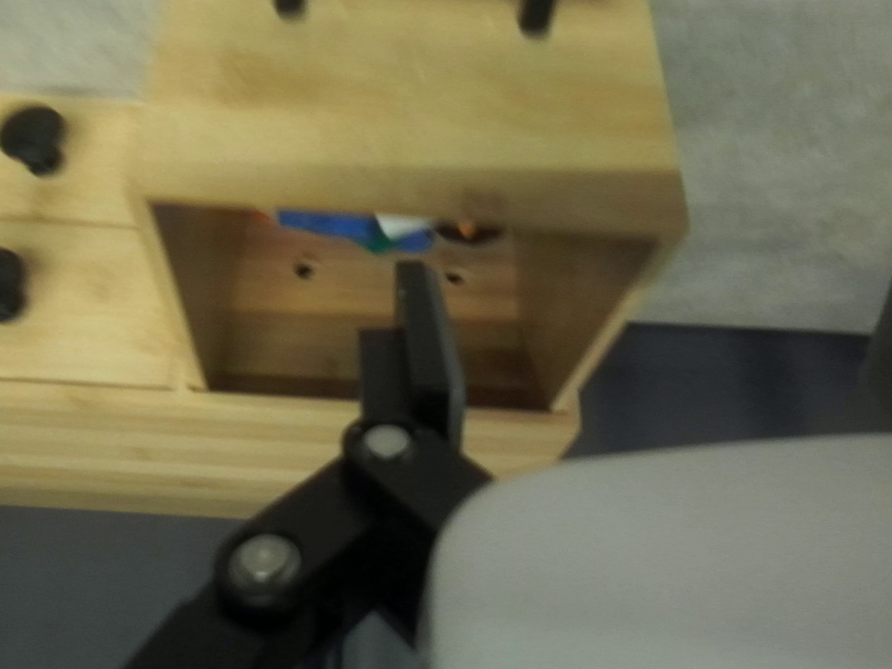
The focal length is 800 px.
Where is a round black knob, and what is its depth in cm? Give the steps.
Position in the image: (30, 131)
Edges: (8, 117), (61, 154)
Span in pixels = √((61 - 8)² + (154 - 117)²) = 65 px
Real span ≈ 2.9 cm
Distance from the camera = focal length · real span / span in pixels = 800 · 2.9 / 65 = 35.7 cm
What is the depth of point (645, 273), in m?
0.24
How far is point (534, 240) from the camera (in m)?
0.37
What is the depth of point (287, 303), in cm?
40.7
